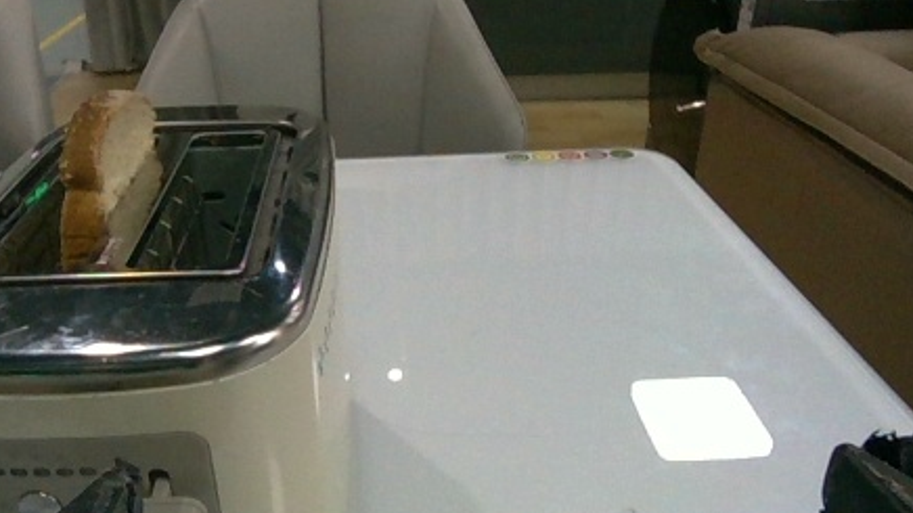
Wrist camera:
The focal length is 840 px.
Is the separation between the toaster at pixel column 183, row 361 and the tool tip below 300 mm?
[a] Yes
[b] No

[a] Yes

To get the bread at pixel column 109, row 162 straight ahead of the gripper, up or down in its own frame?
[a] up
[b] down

[b] down

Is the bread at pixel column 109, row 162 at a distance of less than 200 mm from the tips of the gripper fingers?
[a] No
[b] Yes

[a] No

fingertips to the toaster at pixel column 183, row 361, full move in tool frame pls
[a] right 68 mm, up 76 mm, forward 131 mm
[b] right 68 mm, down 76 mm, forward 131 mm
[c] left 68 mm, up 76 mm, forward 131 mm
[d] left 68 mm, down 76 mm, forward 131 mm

[d] left 68 mm, down 76 mm, forward 131 mm

